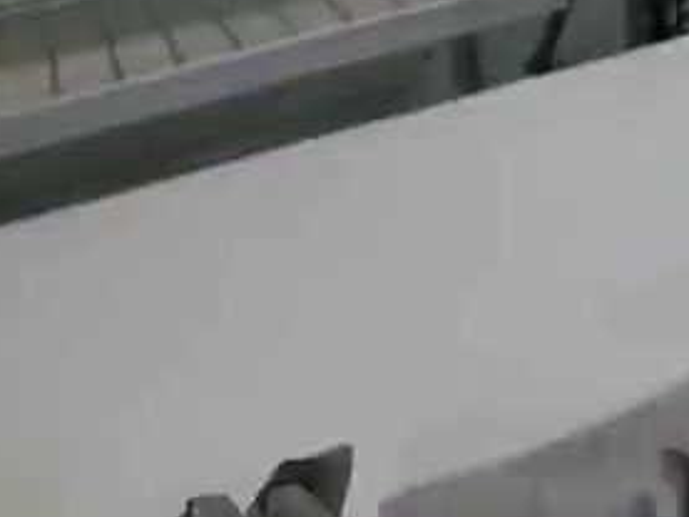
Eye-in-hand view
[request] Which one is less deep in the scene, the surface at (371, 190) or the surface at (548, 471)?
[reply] surface at (548, 471)
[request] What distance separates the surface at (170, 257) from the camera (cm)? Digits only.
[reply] 39.1
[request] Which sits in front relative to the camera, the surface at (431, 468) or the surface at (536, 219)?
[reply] surface at (431, 468)
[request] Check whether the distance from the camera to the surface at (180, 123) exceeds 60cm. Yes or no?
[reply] Yes
